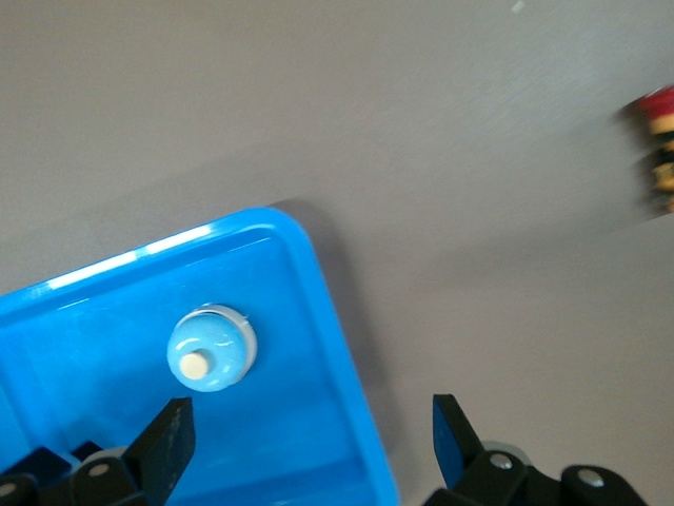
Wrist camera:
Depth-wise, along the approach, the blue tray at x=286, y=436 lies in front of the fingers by 15.6 cm.
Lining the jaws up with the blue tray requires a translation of 3.0 cm left and 10.7 cm down.
